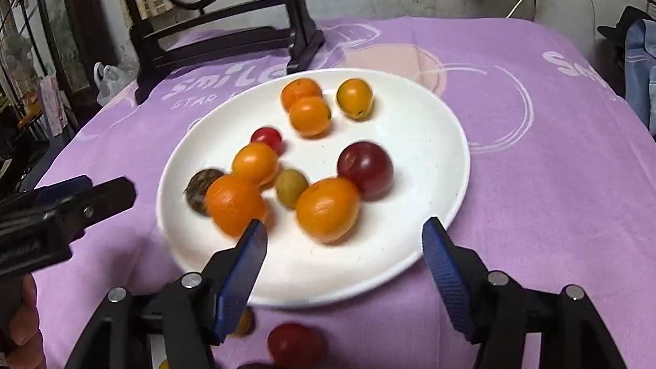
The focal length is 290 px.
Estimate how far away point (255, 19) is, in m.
1.011
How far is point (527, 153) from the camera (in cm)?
20.6
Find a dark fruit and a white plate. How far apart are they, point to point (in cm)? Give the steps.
Dark fruit: pixel (364, 162), depth ≈ 18.4 cm
White plate: pixel (302, 273), depth ≈ 16.7 cm
Offset across the image ≈ 8.0 cm
Depth offset = 18.4 − 16.7 = 1.7 cm
Total distance = √(offset across the image² + depth offset²) = √(8.0² + 1.7²) = 8.2 cm
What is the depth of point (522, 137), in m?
0.219
